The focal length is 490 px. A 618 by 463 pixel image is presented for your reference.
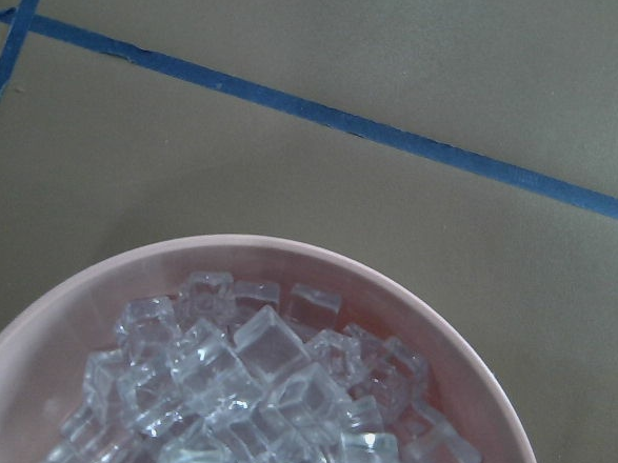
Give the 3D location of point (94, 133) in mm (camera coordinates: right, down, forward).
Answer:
(-115, -53, 259)

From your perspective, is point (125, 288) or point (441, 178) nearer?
point (125, 288)

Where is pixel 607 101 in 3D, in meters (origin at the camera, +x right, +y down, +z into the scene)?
(0.156, -0.068, 0.256)

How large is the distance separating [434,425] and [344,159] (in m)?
0.13

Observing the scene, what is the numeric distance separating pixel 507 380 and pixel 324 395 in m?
0.12

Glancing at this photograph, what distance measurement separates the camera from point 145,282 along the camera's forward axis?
0.19 m

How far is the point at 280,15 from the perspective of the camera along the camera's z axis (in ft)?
0.85

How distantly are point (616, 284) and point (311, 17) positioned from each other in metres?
0.21

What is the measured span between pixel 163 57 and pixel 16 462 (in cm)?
20.2

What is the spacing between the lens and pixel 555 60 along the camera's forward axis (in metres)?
0.26

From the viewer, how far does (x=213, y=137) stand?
0.26 m

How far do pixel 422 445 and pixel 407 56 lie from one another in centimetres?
18.9

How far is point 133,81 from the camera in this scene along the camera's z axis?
26.0cm

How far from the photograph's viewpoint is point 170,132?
0.847 ft

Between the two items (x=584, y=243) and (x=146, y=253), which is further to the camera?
(x=584, y=243)

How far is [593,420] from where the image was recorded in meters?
0.25

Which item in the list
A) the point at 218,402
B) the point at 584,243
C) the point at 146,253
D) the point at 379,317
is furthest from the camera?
the point at 584,243

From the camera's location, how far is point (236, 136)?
10.14 inches

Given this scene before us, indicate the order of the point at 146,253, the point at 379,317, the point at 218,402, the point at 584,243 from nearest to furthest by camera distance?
the point at 146,253 → the point at 218,402 → the point at 379,317 → the point at 584,243

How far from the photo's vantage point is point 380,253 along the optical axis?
0.25m

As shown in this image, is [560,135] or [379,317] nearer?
[379,317]

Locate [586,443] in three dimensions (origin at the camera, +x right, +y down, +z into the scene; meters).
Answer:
(0.141, 0.108, 0.249)

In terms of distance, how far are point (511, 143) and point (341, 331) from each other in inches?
5.34
